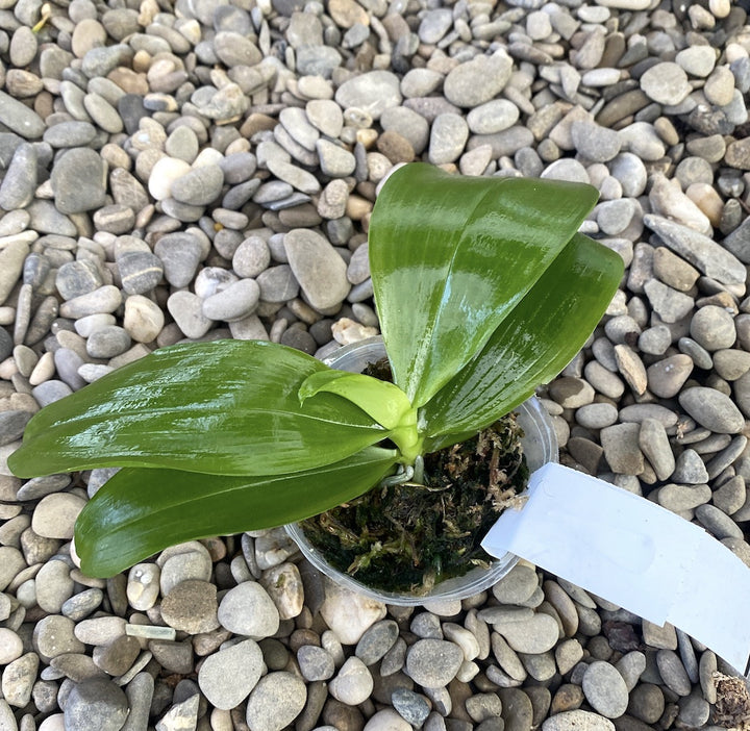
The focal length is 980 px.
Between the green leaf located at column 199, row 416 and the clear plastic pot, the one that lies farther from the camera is the clear plastic pot.
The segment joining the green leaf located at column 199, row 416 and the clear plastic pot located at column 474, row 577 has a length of 125 millimeters.
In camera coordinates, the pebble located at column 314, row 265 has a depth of 429 millimeters.
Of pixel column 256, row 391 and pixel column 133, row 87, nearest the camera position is pixel column 256, row 391.
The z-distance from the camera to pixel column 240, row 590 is 370 millimeters.
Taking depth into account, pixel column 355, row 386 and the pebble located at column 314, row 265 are 144 millimeters apart.
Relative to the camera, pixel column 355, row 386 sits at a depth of 295 millimeters.
